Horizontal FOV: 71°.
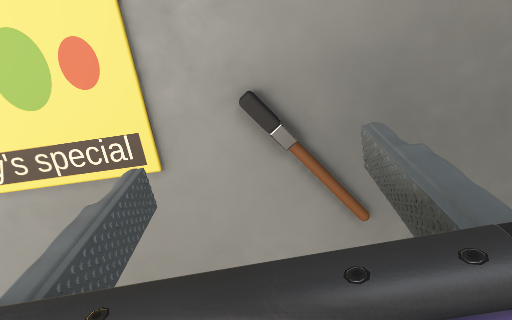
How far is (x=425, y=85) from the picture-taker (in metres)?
0.34

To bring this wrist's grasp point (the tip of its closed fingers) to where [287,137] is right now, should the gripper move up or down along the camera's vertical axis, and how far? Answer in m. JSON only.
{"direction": "up", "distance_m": 0.025}

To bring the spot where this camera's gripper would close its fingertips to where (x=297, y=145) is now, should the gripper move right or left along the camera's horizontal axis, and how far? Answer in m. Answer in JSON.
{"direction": "right", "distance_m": 0.041}

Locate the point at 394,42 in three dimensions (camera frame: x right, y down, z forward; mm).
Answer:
(125, -106, 326)

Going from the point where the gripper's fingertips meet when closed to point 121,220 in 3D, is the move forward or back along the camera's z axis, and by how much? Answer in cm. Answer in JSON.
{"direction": "back", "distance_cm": 3.5}

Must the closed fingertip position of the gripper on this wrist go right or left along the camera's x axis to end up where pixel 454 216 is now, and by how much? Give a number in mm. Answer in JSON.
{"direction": "right", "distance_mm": 53}

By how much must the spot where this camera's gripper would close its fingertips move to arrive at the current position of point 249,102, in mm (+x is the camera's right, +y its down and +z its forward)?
(-5, -56, 142)

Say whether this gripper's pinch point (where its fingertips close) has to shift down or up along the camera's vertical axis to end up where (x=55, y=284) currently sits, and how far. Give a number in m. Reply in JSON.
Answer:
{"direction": "down", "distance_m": 0.032}

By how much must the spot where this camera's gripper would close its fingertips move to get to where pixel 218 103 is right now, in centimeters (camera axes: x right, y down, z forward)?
(-3.5, -5.9, 16.2)

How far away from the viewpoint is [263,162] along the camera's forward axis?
1.212ft

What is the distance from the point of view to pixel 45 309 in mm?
75

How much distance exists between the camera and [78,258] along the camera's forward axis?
0.385 ft

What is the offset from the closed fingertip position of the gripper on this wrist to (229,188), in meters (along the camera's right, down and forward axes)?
(-0.027, 0.026, 0.195)

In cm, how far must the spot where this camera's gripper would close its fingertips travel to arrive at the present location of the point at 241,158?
18.3

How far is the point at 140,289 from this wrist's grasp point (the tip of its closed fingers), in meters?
0.12

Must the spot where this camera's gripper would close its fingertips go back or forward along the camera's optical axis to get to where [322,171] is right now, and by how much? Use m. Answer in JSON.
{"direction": "forward", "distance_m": 0.173}

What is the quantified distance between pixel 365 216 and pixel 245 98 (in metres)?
0.18

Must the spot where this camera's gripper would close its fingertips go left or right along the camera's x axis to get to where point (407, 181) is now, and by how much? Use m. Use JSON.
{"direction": "right", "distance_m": 0.052}
